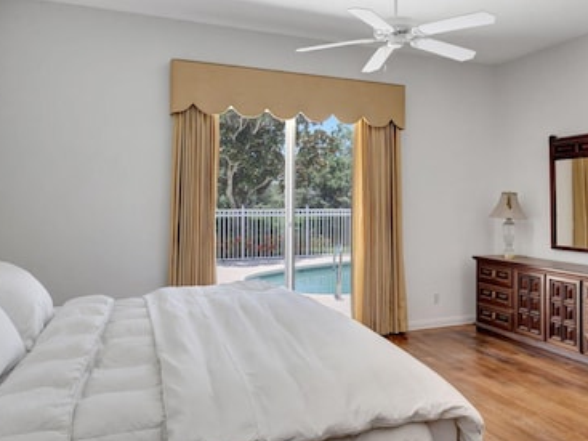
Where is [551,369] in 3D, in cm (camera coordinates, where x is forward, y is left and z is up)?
(366, -200, -114)

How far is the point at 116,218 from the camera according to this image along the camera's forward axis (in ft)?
12.5

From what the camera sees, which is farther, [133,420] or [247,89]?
[247,89]

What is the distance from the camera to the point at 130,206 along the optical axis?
3836mm

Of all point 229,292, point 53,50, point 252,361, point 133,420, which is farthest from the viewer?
point 53,50

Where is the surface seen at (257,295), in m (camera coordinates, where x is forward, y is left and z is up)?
(2.67, 0.20, -0.41)

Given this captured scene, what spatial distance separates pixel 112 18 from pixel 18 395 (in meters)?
3.16

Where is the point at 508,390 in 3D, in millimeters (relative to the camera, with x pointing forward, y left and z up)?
(3261, -1477, -1154)

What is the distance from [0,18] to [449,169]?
165 inches

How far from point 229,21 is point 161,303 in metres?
2.52

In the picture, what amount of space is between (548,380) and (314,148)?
268cm

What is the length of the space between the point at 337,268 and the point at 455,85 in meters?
2.33

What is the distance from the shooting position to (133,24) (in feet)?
12.3

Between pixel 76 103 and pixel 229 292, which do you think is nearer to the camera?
pixel 229 292

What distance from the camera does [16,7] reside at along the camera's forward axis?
3.47 meters

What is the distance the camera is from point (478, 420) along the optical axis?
5.30 feet

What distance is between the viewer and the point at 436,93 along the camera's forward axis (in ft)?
15.7

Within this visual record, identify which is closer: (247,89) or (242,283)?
(242,283)

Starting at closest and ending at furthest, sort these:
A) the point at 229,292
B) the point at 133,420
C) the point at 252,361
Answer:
the point at 133,420, the point at 252,361, the point at 229,292

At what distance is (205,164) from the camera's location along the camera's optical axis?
3963 millimetres

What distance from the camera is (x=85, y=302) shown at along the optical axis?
256 centimetres

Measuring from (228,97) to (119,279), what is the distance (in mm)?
1742

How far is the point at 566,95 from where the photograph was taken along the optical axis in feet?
13.9
